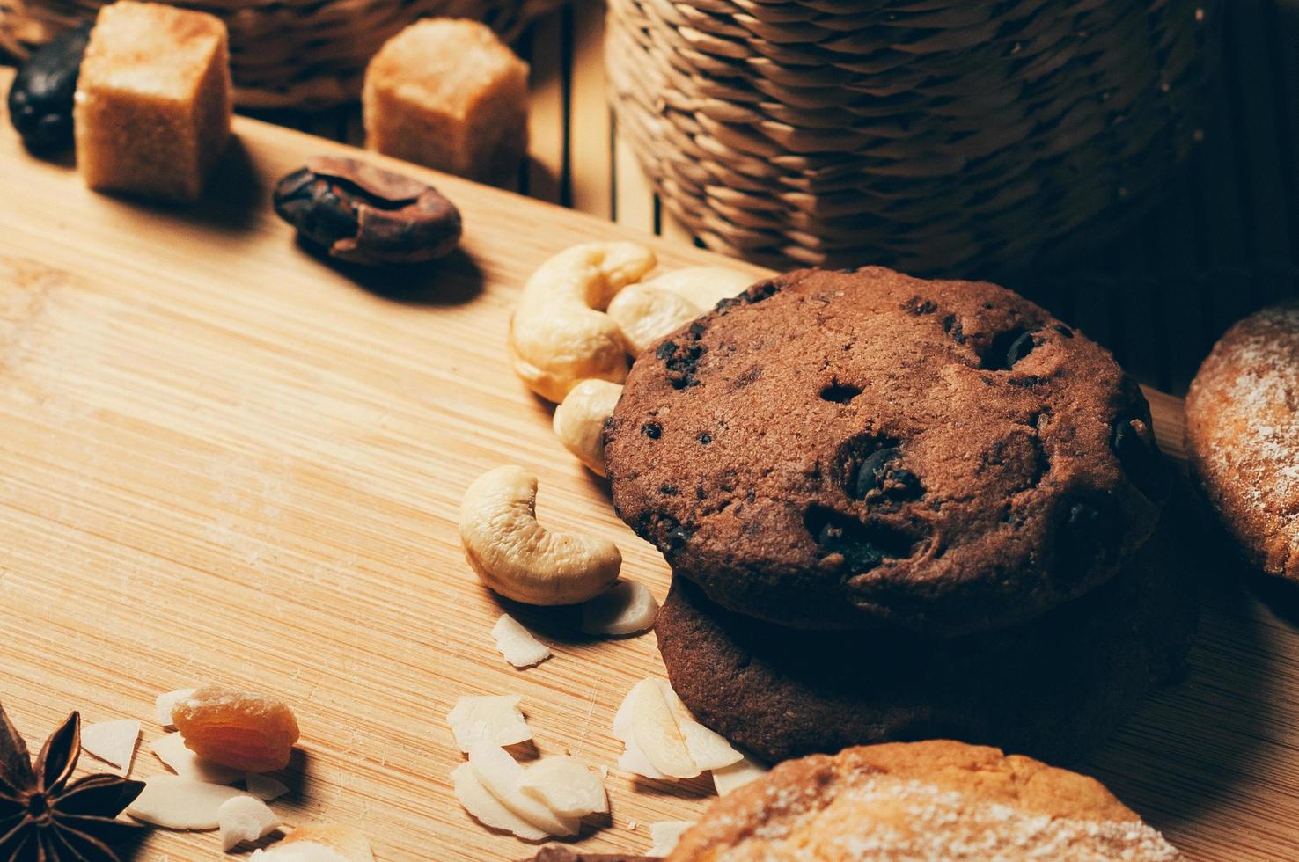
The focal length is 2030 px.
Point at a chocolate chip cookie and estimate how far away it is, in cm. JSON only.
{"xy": [886, 455], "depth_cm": 23.5}
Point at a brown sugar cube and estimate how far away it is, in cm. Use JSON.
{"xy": [448, 100], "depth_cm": 29.6}
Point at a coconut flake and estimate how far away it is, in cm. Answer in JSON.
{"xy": [180, 802], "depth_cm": 23.3}
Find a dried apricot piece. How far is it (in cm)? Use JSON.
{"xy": [237, 728], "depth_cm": 23.4}
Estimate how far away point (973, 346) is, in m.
0.25
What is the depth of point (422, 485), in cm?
26.4
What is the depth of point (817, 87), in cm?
26.6
